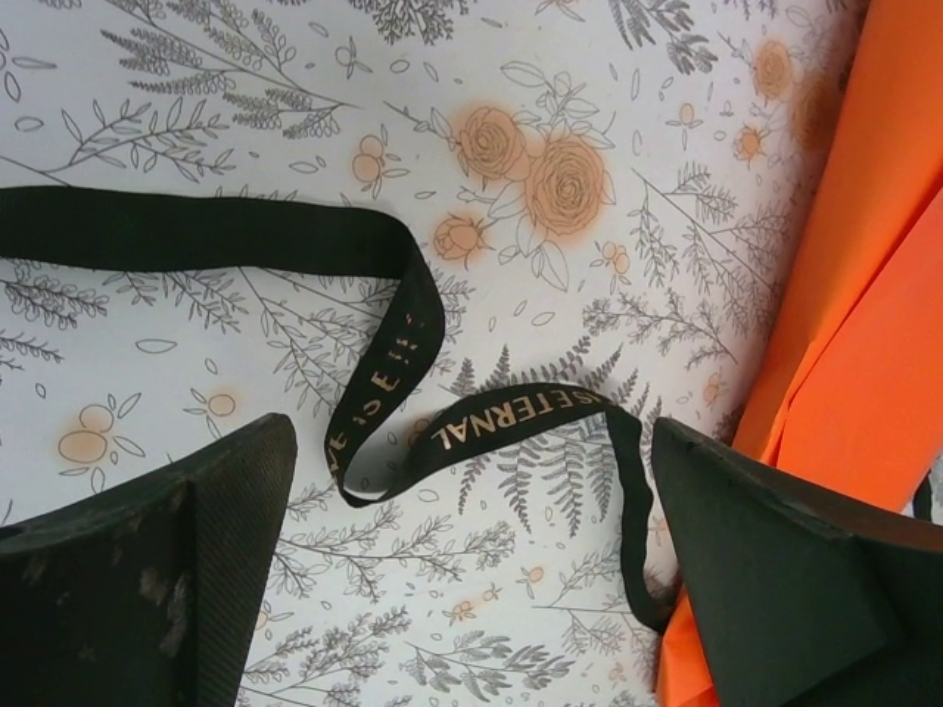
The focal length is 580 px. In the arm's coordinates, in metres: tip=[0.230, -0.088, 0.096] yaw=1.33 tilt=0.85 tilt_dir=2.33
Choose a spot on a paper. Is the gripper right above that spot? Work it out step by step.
Paper: pixel (870, 295)
Where the gripper would land: (361, 370)
Offset right in the picture ≈ 0.242 m
Offset up in the picture ≈ 0.020 m
Picture right, in the arm's axes = (cos(yaw), sin(yaw)) = (cos(1.33), sin(1.33)) = (0.238, 0.971)
Picture up, in the arm's axes = (-sin(yaw), cos(yaw)) = (-0.971, 0.238)
Move = offset right · picture right + offset up · picture up = 0.242 · (0.238, 0.971) + 0.020 · (-0.971, 0.238) = (0.038, 0.240) m
Target = tip + move = (0.230, -0.088) + (0.038, 0.240) = (0.268, 0.152) m
Distance to move = √(0.038² + 0.240²) = 0.243 m
Lined up (within 0.02 m)? 0.243 ≥ 0.02, so no
